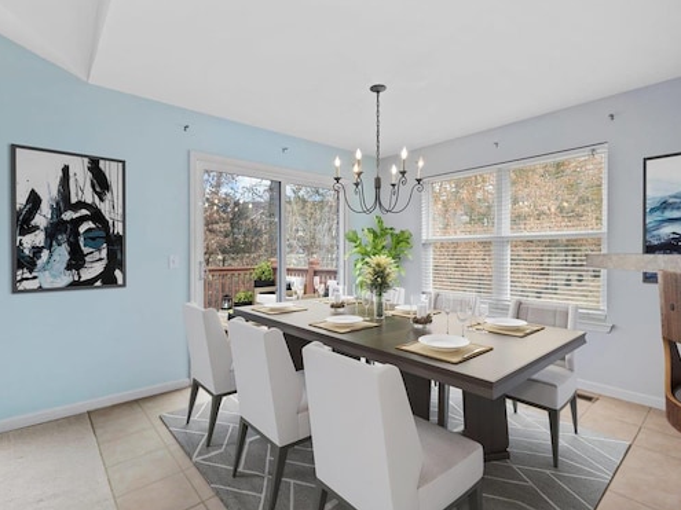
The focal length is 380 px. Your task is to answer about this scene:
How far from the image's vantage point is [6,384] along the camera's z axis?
2617 mm

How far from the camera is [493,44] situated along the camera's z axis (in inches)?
94.1

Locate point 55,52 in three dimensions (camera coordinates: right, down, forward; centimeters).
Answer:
(-196, -140, 259)

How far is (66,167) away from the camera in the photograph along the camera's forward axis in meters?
2.85

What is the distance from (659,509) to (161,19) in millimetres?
3644

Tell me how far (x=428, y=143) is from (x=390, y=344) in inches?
131

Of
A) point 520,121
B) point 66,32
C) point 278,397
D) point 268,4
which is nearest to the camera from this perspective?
point 278,397

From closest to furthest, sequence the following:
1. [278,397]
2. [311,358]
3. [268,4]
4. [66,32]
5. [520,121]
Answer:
[311,358] → [278,397] → [268,4] → [66,32] → [520,121]

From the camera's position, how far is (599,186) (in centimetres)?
332

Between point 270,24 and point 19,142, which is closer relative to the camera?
point 270,24

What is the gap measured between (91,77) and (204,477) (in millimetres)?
2905

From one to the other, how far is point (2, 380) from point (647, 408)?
476cm

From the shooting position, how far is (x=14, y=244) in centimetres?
263

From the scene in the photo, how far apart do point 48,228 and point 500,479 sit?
341 cm

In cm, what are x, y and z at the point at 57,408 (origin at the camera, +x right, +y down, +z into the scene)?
(-210, 114, 279)

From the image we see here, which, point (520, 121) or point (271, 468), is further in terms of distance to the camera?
point (520, 121)

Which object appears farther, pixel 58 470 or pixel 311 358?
pixel 58 470

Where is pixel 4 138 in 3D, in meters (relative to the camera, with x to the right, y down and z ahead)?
(-2.31, -0.80, 2.59)

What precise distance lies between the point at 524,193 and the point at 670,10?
6.15ft

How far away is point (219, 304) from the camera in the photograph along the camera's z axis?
3.78 meters

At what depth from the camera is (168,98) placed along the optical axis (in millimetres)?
3227

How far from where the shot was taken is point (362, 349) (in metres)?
1.85

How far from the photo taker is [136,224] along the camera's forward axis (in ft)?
10.5
